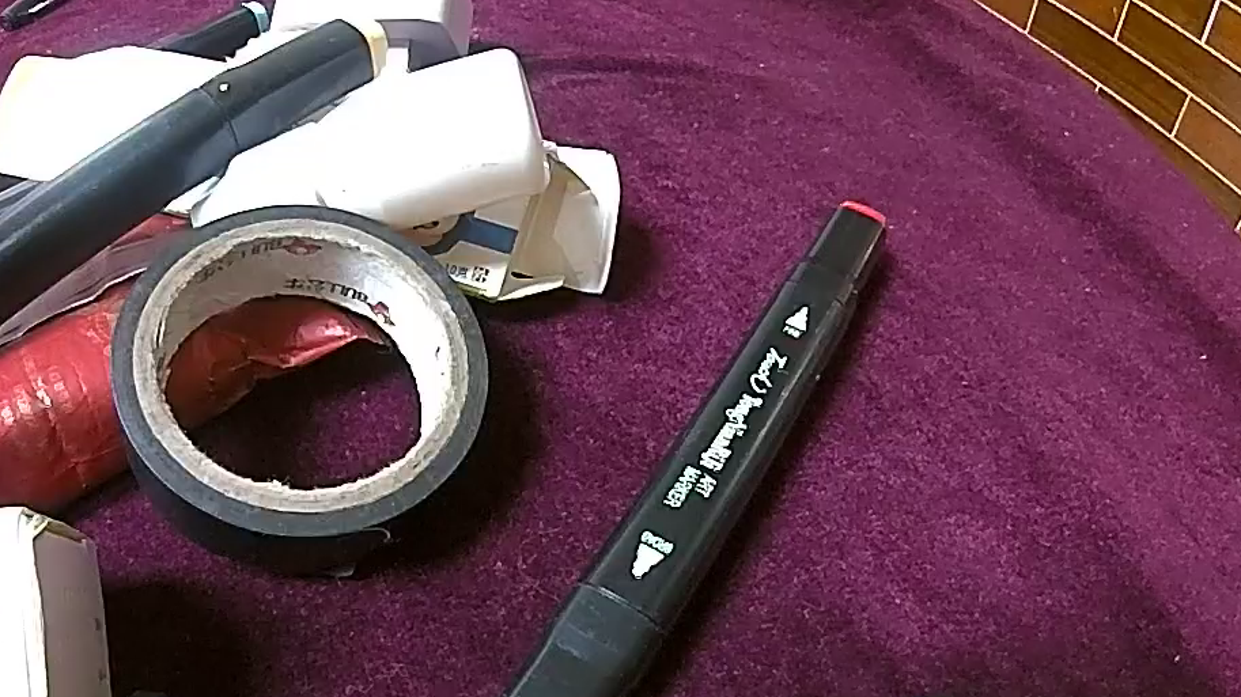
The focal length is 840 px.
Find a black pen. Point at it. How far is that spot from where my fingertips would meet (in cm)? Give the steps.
Where the fingertips would meet: at (548, 690), depth ≈ 12.9 cm
Black pen: at (619, 616), depth ≈ 11.1 cm
Ahead = object depth - fingertip depth = 11.1 - 12.9 = -1.8 cm
Right of the fingertips ≈ 0.9 cm
Down from the fingertips ≈ -1.6 cm
Distance = √(ahead² + right² + down²) = √((-1.8)² + 0.9² + (-1.6)²) = 2.6 cm
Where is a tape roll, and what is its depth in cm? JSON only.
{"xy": [324, 254], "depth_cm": 13.3}
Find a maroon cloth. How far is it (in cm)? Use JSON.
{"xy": [1086, 487], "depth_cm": 13.6}
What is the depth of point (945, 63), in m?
0.23
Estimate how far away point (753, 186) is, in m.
0.19
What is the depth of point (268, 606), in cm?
12.4
